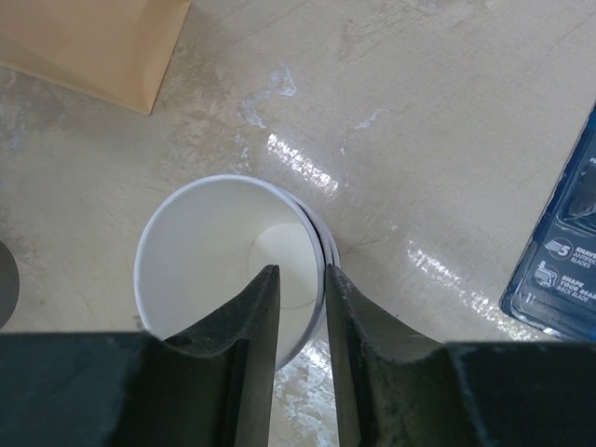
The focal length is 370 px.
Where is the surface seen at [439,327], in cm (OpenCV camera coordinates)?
(10.0, 7.4, 27.4)

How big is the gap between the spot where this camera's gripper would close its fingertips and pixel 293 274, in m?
0.103

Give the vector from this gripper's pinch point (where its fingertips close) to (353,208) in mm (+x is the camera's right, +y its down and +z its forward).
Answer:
(39, -35, 142)

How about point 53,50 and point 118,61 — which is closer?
point 53,50

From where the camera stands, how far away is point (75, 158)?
1.147 feet

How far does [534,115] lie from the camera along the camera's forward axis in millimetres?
266

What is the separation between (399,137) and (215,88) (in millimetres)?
165

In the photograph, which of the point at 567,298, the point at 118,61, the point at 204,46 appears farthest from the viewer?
the point at 204,46

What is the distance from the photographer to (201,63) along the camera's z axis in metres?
0.325

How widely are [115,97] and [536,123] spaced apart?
12.90 inches

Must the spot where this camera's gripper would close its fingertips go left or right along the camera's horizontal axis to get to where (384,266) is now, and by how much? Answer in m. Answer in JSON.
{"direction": "right", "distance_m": 0.062}

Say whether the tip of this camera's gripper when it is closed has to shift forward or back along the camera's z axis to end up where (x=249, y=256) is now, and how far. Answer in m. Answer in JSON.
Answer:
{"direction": "forward", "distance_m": 0.102}

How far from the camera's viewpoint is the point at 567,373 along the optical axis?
0.032 m

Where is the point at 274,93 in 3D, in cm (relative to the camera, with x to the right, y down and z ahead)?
(-2.6, -11.5, 31.0)

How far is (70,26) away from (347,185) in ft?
0.714

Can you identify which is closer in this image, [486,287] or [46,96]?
[486,287]

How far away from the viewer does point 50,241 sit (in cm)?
35.2

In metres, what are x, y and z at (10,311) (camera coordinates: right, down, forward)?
(-0.289, 0.081, 0.354)

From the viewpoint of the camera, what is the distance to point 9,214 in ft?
1.192

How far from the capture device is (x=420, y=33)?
0.286 m

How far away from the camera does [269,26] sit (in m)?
0.313

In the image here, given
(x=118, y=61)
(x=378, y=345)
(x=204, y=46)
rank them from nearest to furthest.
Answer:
1. (x=378, y=345)
2. (x=118, y=61)
3. (x=204, y=46)

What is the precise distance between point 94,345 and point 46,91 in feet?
1.411

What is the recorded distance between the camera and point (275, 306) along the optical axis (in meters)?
0.132

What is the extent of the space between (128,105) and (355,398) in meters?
0.328

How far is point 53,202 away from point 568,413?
42.1 cm

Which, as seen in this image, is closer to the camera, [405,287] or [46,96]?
[405,287]
